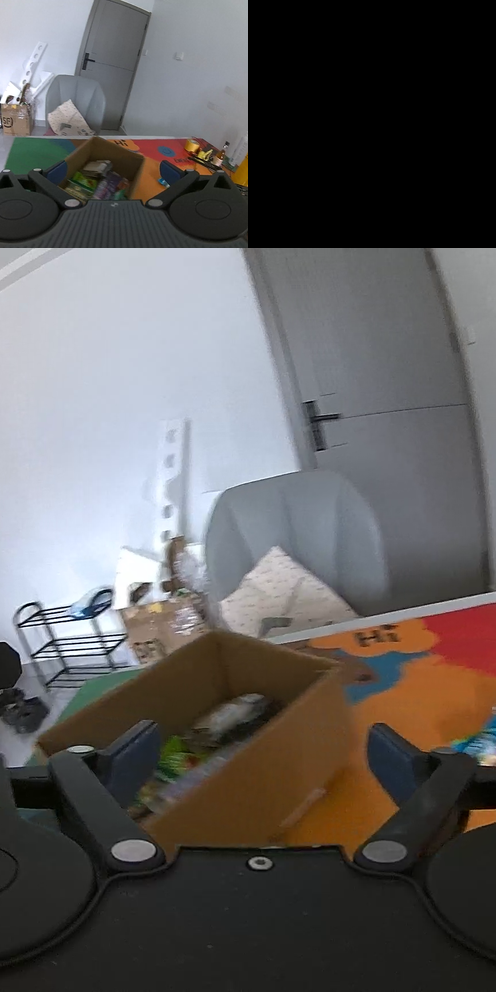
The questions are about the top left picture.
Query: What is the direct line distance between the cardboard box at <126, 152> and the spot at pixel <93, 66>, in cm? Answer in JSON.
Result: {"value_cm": 172.6}
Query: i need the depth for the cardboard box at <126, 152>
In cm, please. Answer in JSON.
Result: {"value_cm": 37.5}
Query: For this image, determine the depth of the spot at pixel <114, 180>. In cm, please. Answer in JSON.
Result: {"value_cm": 34.0}
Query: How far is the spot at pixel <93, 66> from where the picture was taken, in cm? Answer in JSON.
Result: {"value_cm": 181.0}
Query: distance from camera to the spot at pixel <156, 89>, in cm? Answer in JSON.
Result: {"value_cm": 165.4}
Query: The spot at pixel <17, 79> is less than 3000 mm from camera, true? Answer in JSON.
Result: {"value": true}
